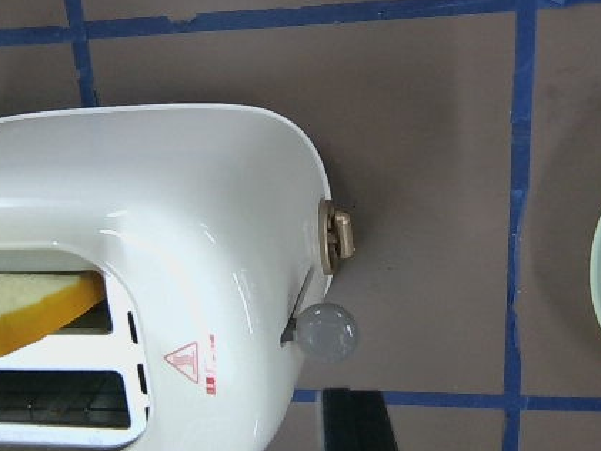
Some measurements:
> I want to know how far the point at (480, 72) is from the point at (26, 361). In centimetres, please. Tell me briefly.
approx 25.7 cm
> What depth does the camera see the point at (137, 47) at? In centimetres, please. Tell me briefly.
37.0 cm, roughly.
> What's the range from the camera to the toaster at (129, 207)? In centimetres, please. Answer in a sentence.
Its depth is about 23.2 cm.
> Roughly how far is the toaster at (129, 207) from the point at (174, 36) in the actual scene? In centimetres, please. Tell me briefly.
roughly 16.6 cm
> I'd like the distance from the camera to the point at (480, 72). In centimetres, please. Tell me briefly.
About 34.6 cm from the camera.
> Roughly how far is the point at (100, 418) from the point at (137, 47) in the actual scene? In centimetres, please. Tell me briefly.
Estimated: 20.5 cm.
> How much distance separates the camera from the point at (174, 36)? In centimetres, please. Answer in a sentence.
The depth is 36.5 cm.
